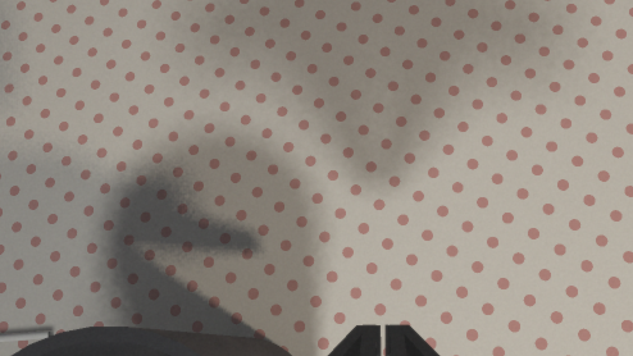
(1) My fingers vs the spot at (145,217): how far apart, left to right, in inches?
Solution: Left by 3.8 inches.
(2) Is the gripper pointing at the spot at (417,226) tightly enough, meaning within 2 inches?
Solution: Yes.
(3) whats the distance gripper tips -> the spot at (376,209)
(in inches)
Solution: 3.1 inches.
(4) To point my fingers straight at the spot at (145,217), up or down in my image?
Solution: Up.
